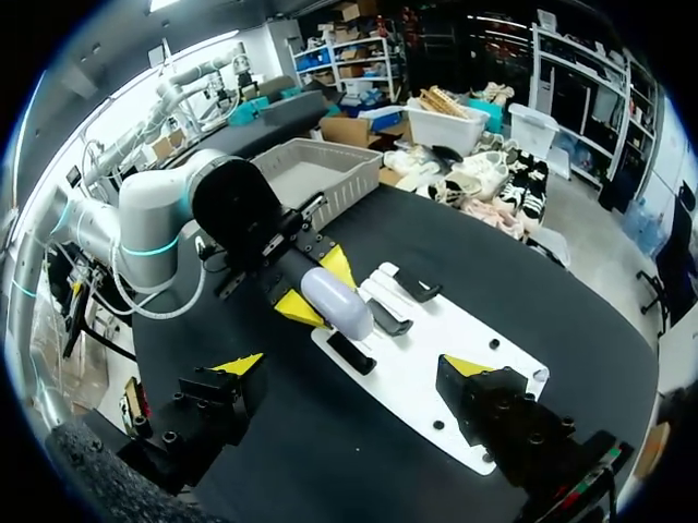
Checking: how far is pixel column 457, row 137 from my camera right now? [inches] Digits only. 35.7
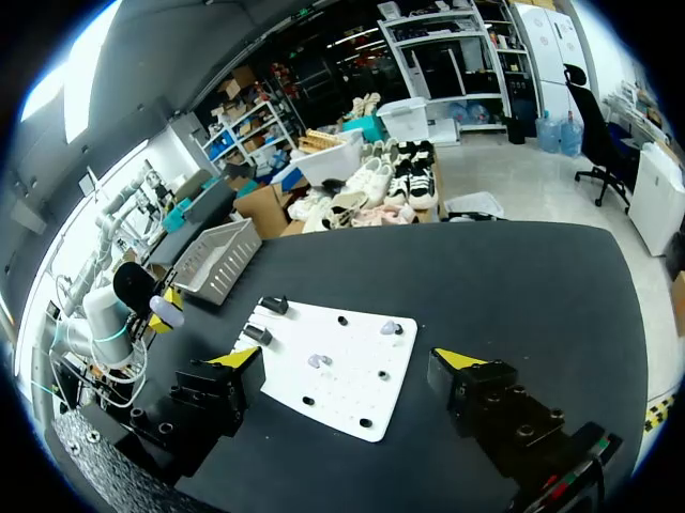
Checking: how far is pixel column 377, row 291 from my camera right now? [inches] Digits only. 13.2
